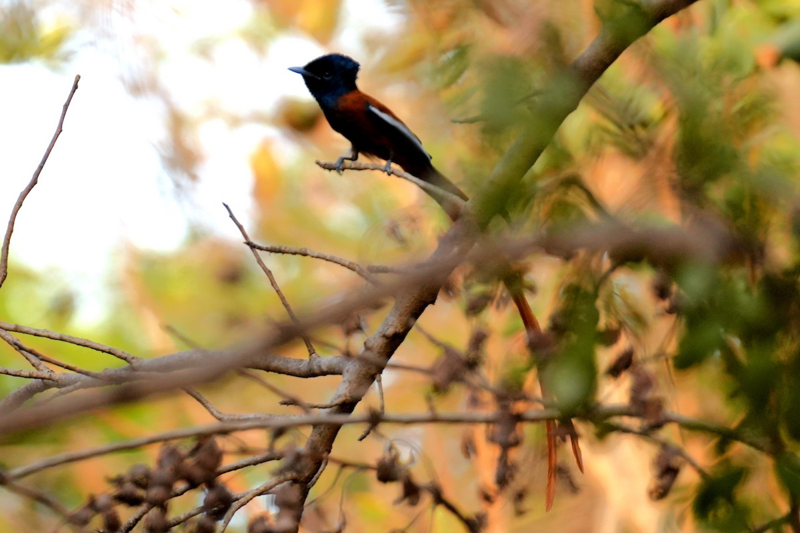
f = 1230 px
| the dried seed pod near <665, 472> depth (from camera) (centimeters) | 82.3 |
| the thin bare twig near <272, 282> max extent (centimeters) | 13.3 |
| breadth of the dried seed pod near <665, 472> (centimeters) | 1.6 |
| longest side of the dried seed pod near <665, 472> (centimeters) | 3.8 |
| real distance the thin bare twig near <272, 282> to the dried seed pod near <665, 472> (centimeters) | 31.8 |
